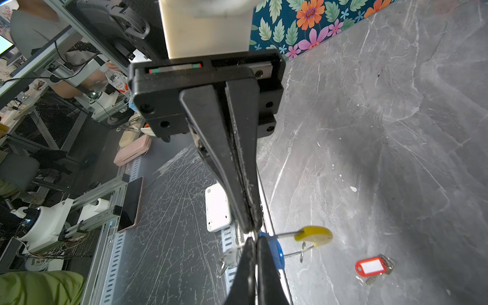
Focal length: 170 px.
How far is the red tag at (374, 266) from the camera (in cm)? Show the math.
Real size ~ 5.0 cm
Opposite edges: (356, 270), (386, 264)
Apparent size = sqrt((386 - 356)**2 + (270 - 264)**2) = 31 px
Distance = focal length * real size / apparent size = 170 * 5.0 / 31 = 27.4 cm
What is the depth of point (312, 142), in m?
0.448
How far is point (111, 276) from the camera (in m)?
0.483
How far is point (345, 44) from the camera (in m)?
0.576
